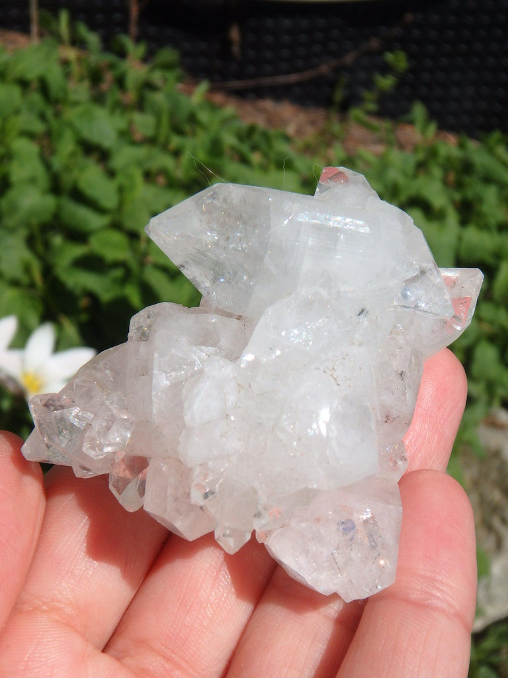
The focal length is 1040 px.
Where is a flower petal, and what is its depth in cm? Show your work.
Location: (65, 363)
Endpoints: (41, 376), (92, 349)
Span in pixels = √((92 - 41)² + (376 - 349)²) = 58 px
True span ≈ 2.1 cm
Distance = focal length · true span / span in pixels = 1040 · 2.1 / 58 = 37.7 cm
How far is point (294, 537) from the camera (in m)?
0.290
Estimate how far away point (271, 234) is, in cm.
29.2
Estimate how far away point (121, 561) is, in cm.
30.7
